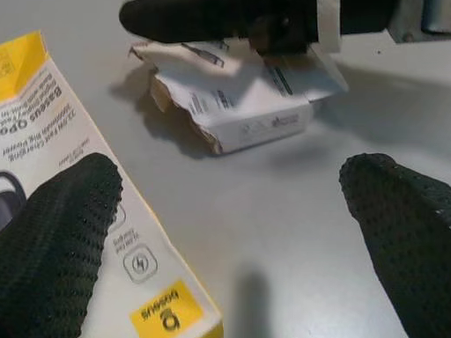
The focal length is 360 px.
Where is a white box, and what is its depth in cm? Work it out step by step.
Location: (257, 105)
Edges: (153, 98), (326, 97)
Span in pixels = sqrt((326 - 153)^2 + (98 - 97)^2) = 173 px
Real span: about 10.5 cm
Depth = focal length * real span / span in pixels = 360 * 10.5 / 173 = 21.8 cm
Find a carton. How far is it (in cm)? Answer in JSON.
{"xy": [2, 114], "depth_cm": 18.4}
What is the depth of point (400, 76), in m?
0.236
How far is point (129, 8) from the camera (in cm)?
20.9
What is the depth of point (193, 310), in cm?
13.3
